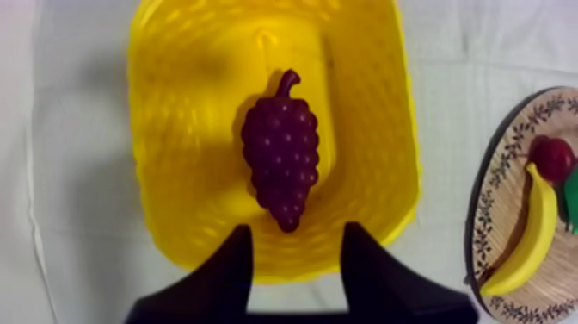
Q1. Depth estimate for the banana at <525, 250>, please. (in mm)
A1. 296 millimeters.

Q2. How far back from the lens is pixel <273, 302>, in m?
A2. About 0.338 meters.

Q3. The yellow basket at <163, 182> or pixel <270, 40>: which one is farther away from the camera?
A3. Pixel <270, 40> is further away.

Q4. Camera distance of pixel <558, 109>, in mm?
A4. Close to 306 millimeters.

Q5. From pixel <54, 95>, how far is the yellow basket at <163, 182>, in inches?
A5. Estimated: 9.1 inches.

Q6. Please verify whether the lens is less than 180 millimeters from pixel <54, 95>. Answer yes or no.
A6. no

